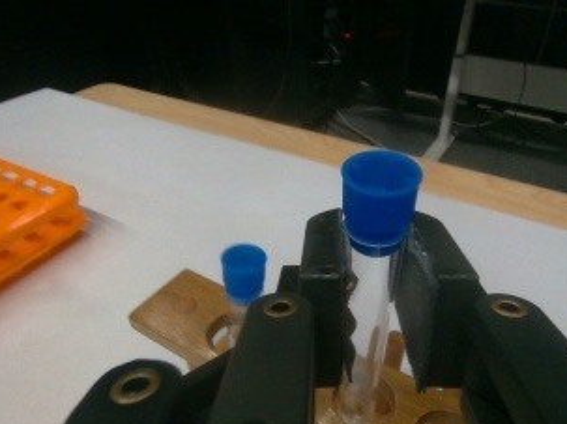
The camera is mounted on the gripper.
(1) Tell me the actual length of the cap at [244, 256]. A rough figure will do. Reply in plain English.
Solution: In real life, the cap at [244, 256] is about 2 cm long.
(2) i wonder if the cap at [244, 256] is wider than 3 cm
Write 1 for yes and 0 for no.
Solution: 0
